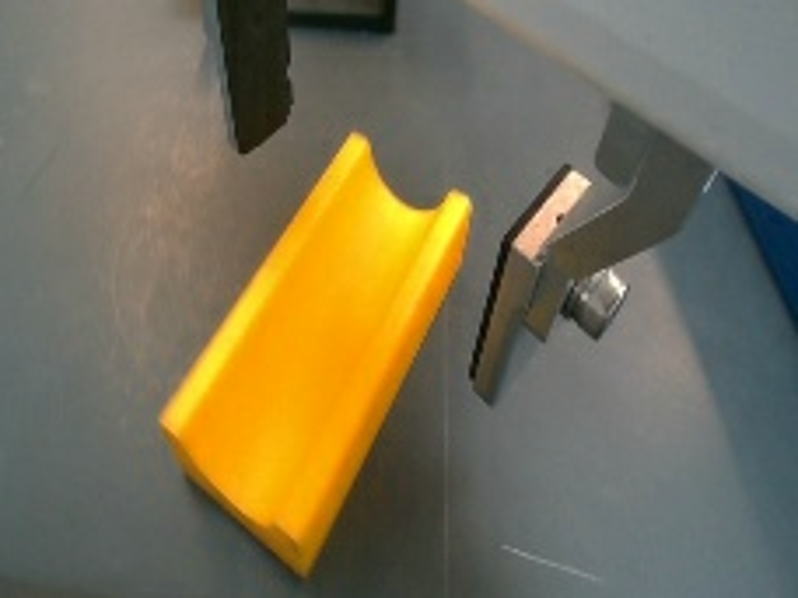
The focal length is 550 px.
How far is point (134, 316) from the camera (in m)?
0.196
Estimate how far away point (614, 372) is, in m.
0.185
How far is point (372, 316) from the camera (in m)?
0.174
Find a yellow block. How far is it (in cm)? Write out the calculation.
Position in the image: (281, 407)
Edge pixels: (238, 303), (393, 391)
Apparent span = √((393 − 238)² + (391 − 303)²) = 178 px
Physical span ≈ 5.0 cm
Distance = focal length × physical span / apparent span = 550 × 5.0 / 178 = 15.4 cm
